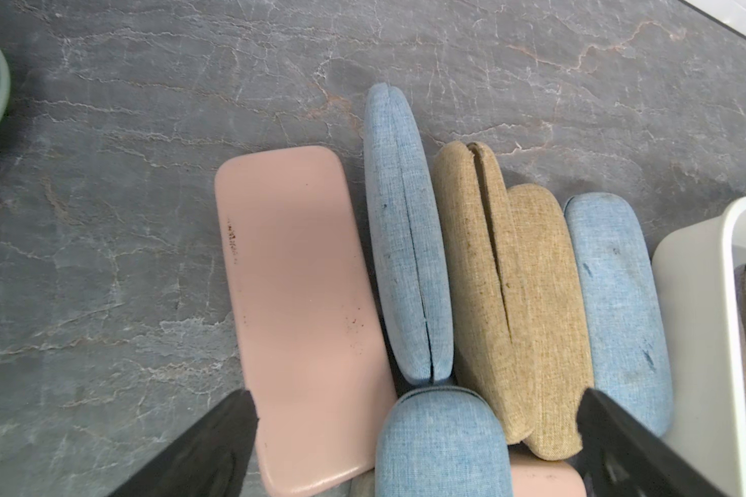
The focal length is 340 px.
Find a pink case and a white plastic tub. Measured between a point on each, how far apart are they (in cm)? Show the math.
Pink case: pixel (308, 329), depth ≈ 17.3 cm
White plastic tub: pixel (707, 422), depth ≈ 21.1 cm
Offset in the image plane ≈ 24.5 cm
Depth offset = 21.1 - 17.3 = 3.8 cm
Straight-line distance = √(offset in the image plane² + depth offset²) = √(24.5² + 3.8²) = 24.8 cm
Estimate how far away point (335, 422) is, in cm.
16.7
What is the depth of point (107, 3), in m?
0.212
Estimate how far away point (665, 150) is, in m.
0.338
